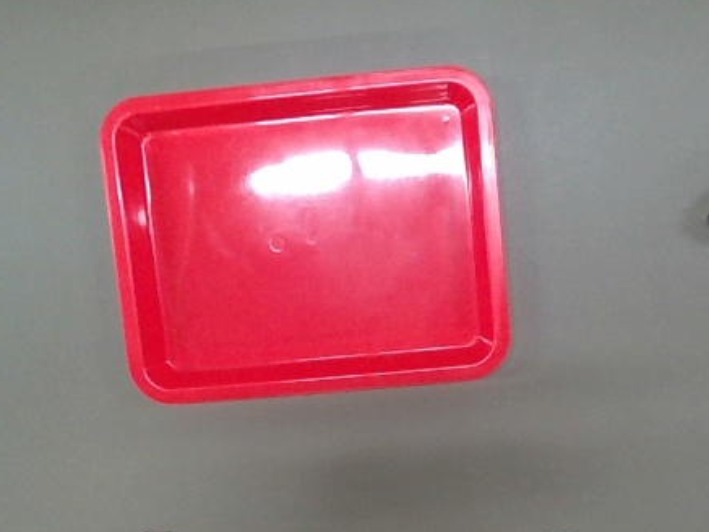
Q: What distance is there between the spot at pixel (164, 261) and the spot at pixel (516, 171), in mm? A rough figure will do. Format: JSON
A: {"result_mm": 322}
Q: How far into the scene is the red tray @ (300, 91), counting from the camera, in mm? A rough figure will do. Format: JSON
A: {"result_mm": 530}
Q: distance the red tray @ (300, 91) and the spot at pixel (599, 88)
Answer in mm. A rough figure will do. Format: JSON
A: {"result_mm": 256}
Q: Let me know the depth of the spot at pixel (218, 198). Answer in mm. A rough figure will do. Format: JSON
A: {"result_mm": 570}
